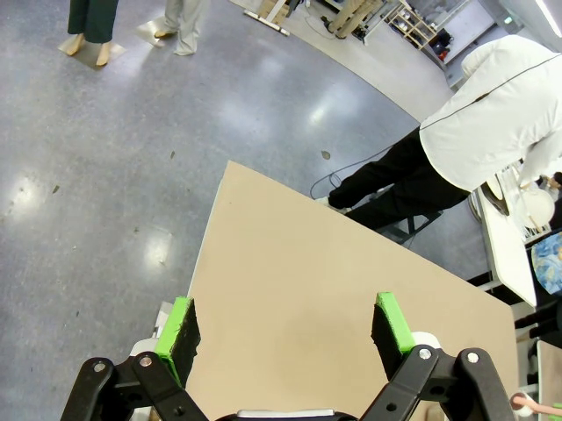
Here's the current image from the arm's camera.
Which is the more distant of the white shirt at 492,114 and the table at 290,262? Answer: The white shirt.
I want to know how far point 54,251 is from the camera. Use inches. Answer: 39.1 in.
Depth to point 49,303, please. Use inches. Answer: 35.8 in.
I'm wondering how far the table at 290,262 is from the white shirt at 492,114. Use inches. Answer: 32.7 in.
